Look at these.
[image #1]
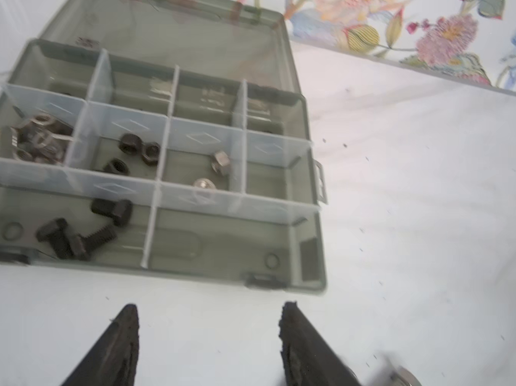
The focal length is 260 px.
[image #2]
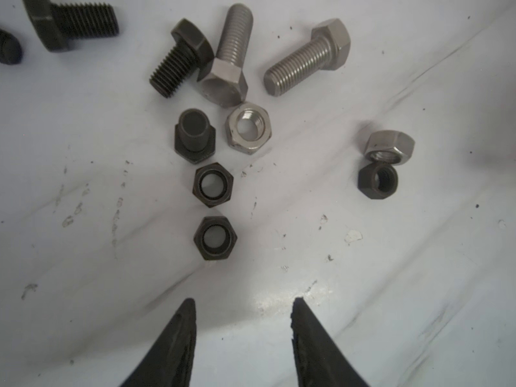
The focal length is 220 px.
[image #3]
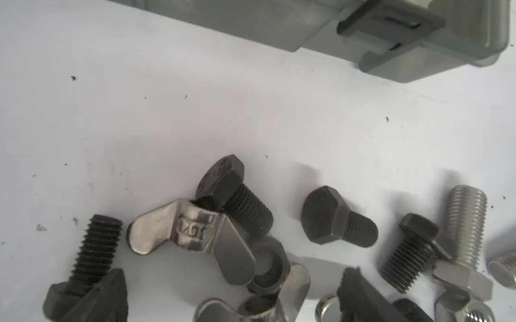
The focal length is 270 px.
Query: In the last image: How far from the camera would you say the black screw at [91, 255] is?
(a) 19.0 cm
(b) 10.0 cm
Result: (b)
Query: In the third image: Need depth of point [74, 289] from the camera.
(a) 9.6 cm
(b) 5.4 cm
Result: (a)
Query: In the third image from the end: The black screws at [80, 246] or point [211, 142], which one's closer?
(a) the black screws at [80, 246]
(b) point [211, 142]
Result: (a)
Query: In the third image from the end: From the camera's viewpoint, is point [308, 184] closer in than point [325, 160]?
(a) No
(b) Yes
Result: (b)
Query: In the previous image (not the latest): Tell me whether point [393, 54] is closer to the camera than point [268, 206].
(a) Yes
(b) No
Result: (b)
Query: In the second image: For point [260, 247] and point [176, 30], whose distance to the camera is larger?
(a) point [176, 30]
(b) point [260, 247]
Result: (b)
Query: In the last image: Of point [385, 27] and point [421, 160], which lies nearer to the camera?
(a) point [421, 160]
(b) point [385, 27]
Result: (b)
